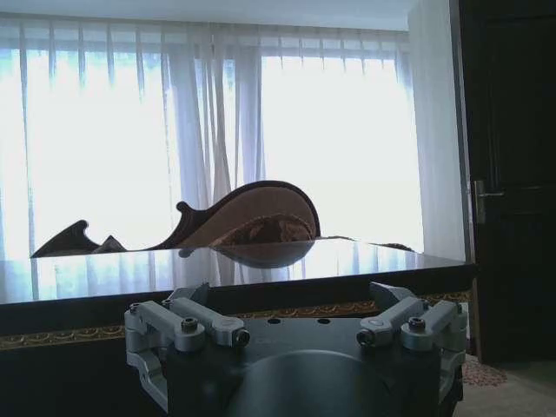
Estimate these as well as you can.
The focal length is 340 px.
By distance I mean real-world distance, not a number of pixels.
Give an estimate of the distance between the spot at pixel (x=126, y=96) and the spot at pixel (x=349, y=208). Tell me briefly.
Approximately 6.2 feet.
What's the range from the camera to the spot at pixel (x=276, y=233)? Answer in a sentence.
The spot at pixel (x=276, y=233) sits about 5.7 feet away.
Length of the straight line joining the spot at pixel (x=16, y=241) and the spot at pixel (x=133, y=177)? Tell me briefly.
Just about 2.9 feet.
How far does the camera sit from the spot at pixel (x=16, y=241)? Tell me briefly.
Somewhere near 7.6 feet.
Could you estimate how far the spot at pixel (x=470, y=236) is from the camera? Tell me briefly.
Estimated at 6.0 feet.
